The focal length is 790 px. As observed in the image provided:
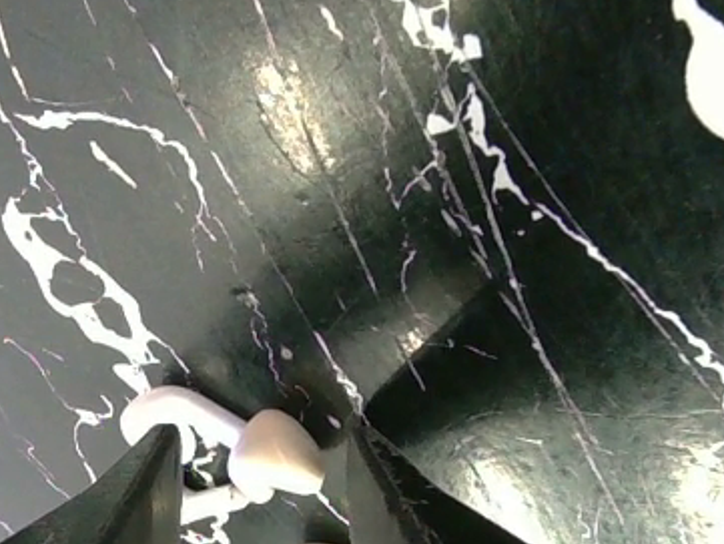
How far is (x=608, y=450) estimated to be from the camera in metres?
0.126

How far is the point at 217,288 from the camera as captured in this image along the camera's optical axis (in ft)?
0.470

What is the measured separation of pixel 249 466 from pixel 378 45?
0.078 metres

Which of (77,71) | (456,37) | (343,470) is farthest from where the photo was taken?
(343,470)

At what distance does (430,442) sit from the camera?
142 mm

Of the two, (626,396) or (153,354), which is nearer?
(626,396)

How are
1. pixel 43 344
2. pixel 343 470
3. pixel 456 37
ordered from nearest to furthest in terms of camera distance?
pixel 456 37, pixel 343 470, pixel 43 344

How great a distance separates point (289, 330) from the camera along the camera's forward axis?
0.465ft

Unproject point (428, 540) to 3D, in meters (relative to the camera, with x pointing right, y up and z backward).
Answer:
(0.007, -0.030, -0.088)

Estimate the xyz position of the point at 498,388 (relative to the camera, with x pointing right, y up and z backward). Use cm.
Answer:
(2.2, -1.9, -12.9)

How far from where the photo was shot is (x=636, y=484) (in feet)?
0.420

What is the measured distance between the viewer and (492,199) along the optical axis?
112 millimetres

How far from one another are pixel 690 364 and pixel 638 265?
0.017 m

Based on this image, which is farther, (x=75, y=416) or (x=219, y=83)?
(x=75, y=416)

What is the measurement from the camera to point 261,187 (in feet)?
0.415

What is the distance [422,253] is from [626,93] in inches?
1.44

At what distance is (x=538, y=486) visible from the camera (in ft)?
0.449

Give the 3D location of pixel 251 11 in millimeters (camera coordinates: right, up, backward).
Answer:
(-15, 36, -111)

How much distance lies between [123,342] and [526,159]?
0.097 m

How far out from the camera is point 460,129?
10.8 cm

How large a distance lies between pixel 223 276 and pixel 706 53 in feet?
0.272

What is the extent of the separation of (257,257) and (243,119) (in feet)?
0.082

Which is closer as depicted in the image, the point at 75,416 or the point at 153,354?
the point at 153,354
